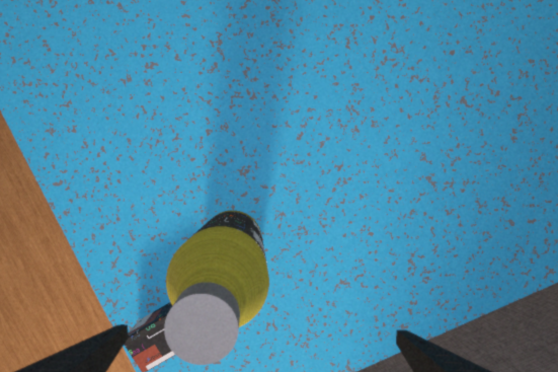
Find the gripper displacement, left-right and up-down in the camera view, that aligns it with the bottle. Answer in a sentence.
The sideways and vertical offset from the gripper's axis to the bottle is 2.0 cm to the left and 0.9 cm up.
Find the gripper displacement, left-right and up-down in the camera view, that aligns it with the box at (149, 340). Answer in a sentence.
The sideways and vertical offset from the gripper's axis to the box is 10.3 cm to the left and 9.0 cm down.
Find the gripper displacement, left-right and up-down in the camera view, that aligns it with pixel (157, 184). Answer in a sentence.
The sideways and vertical offset from the gripper's axis to pixel (157, 184) is 10.6 cm to the left and 5.0 cm up.
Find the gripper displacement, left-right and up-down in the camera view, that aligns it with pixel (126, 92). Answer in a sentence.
The sideways and vertical offset from the gripper's axis to pixel (126, 92) is 13.5 cm to the left and 14.1 cm up.
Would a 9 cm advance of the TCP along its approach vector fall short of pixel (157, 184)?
yes
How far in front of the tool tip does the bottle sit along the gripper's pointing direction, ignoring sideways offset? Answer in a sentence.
Along the gripper's pointing direction, the bottle lies ahead of the fingertips by 0.5 cm.
